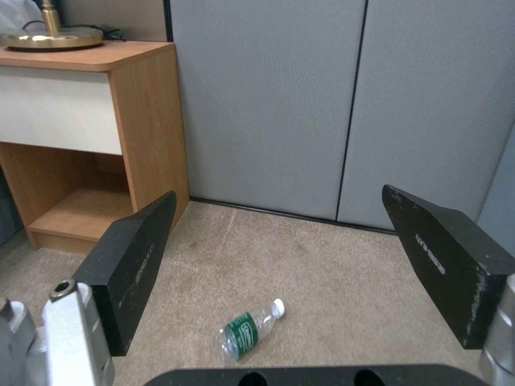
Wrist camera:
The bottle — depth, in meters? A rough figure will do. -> 0.56 metres
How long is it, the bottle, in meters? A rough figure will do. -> 0.18 metres
